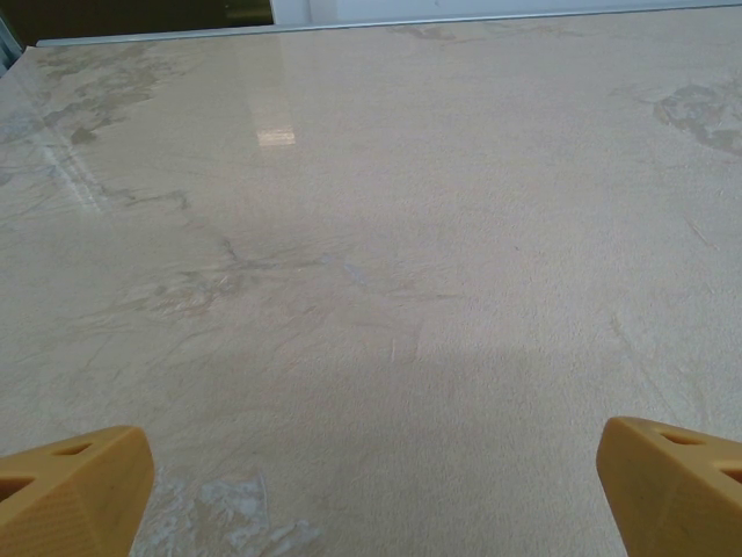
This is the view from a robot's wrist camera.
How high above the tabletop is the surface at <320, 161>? 0.0cm
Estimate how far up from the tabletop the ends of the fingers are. 6.7cm
